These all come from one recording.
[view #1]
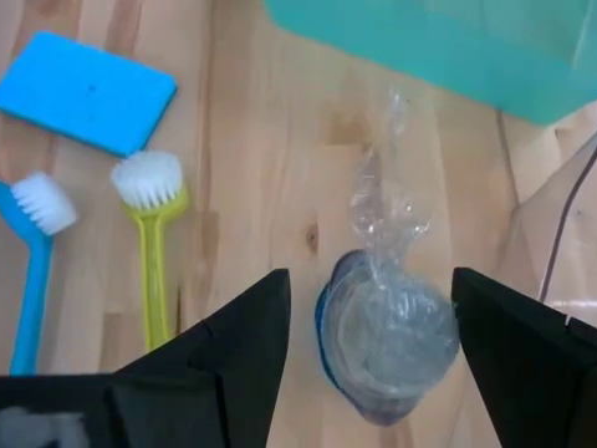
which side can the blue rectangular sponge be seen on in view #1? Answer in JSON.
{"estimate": "left"}
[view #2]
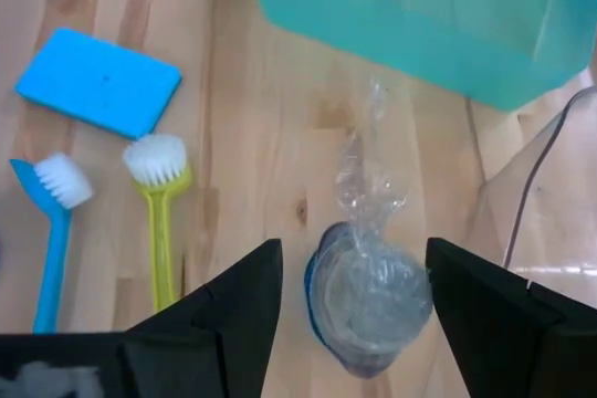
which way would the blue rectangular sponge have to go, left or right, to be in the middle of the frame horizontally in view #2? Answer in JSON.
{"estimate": "right"}
